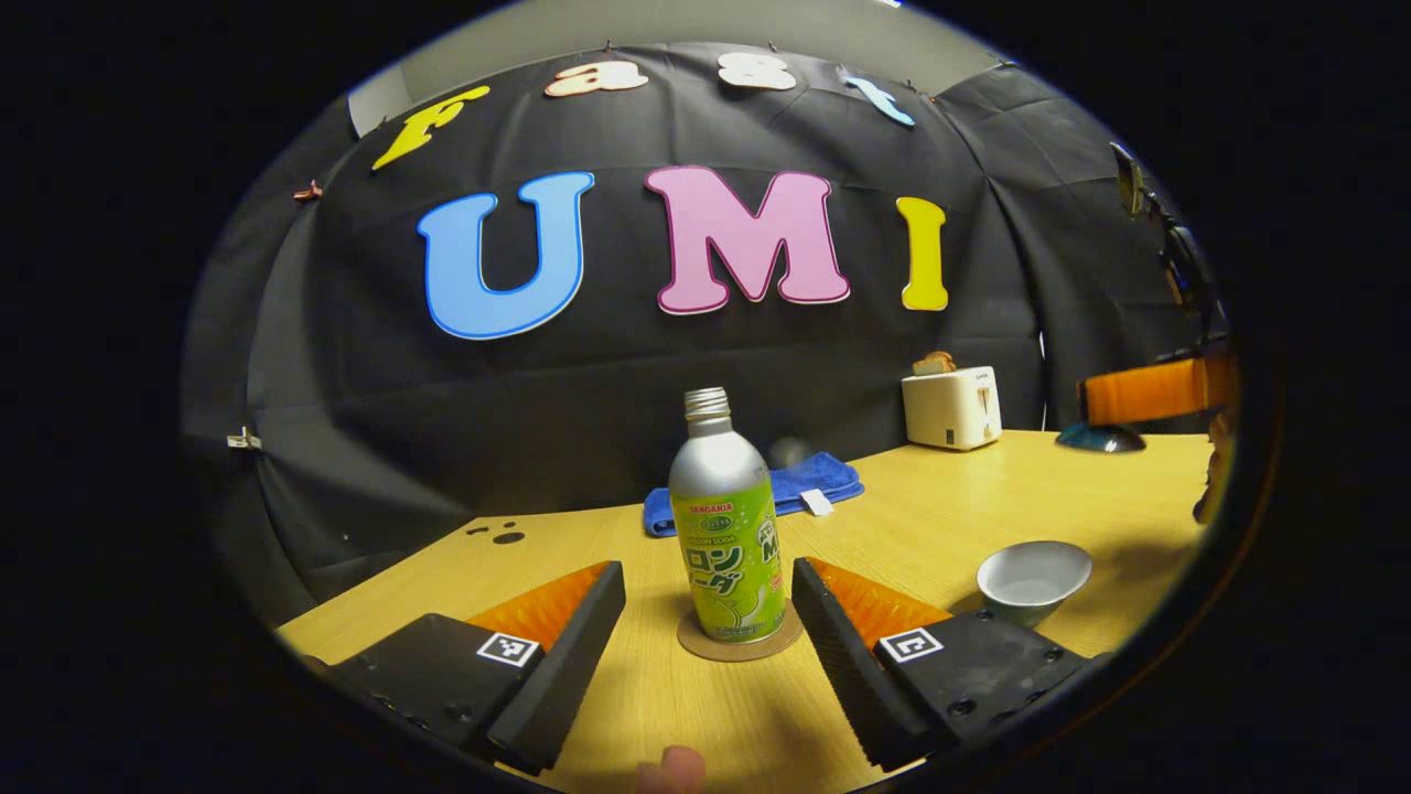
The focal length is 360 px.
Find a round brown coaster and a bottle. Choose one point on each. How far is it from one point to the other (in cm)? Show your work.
Round brown coaster: at (722, 652), depth ~ 17.7 cm
Bottle: at (718, 483), depth ~ 18.1 cm
Gap in the image plane ~ 13.5 cm
Depth gap = 18.1 - 17.7 = 0.4 cm
Total distance = sqrt(gap in the image plane**2 + depth gap**2) = sqrt(13.5**2 + 0.4**2) = 13.5 cm
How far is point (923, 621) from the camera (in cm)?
7.4
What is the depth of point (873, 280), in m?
0.600
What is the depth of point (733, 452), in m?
0.193
